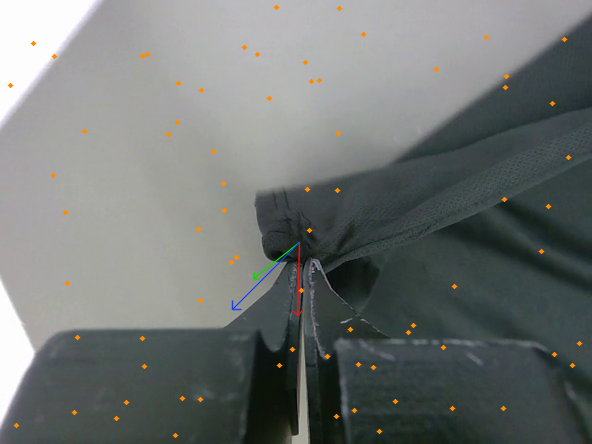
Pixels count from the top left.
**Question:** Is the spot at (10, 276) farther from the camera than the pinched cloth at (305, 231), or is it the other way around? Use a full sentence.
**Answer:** As for the spot at (10, 276) and the pinched cloth at (305, 231), the farther away is the spot at (10, 276).

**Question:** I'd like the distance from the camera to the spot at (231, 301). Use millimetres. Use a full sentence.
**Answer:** In this image, the depth of the spot at (231, 301) is roughly 265 mm.

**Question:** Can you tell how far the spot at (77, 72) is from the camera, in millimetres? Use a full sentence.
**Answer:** The spot at (77, 72) has a depth from the camera of 314 mm.

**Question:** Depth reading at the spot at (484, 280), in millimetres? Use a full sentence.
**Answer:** From where the picture was taken, the spot at (484, 280) is about 206 mm away.

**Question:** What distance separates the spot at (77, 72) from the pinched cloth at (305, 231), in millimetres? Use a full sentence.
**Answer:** Going straight from the spot at (77, 72) to the pinched cloth at (305, 231) covers 276 mm.

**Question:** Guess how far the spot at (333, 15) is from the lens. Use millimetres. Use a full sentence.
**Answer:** The spot at (333, 15) is at a depth of 234 mm.

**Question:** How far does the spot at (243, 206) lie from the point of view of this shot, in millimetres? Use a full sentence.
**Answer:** The camera sees the spot at (243, 206) at a depth of 260 mm.

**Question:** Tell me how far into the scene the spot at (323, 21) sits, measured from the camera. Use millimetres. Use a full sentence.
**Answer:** The spot at (323, 21) has a depth from the camera of 236 mm.

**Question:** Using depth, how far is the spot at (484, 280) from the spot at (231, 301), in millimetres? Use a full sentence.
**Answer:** distance from the spot at (484, 280) to the spot at (231, 301) is roughly 169 mm

